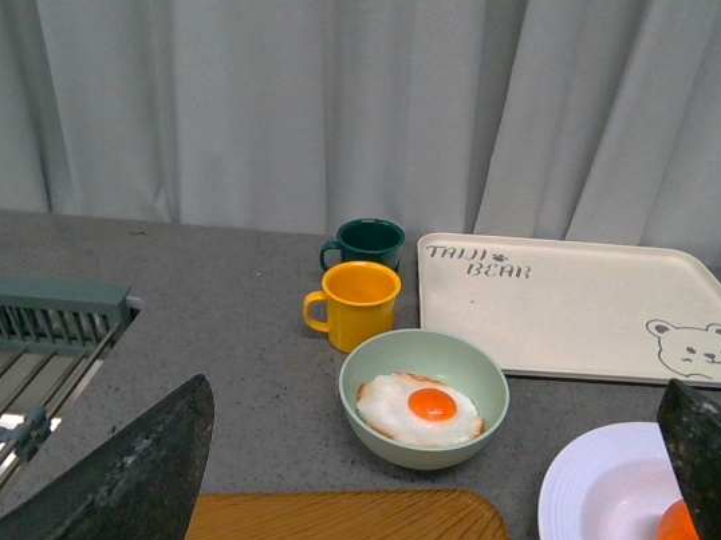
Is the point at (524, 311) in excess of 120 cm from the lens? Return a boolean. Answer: false
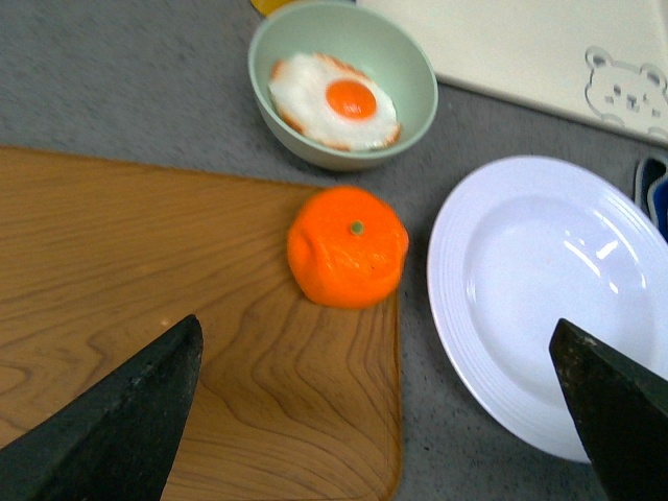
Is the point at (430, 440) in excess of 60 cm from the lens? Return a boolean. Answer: false
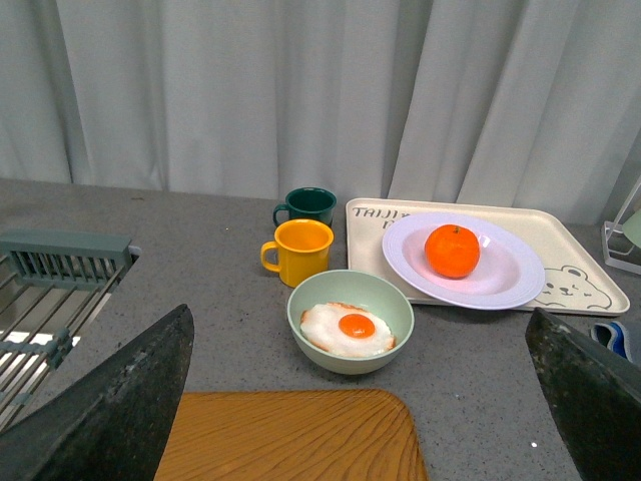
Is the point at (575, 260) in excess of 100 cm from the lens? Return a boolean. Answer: false
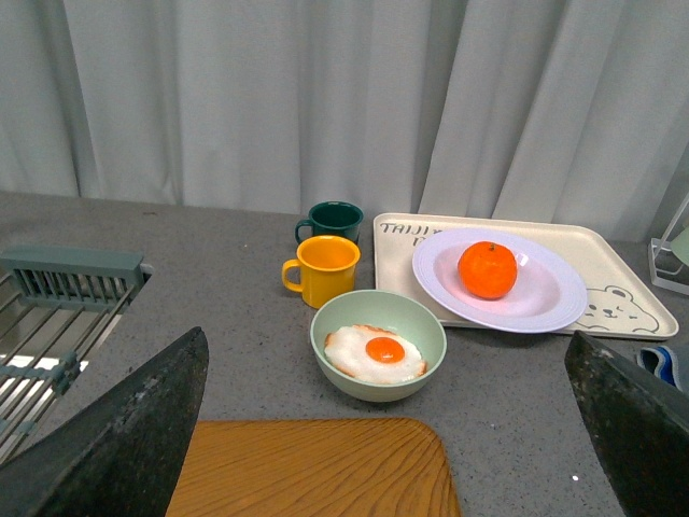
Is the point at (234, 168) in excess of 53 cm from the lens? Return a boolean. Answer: true
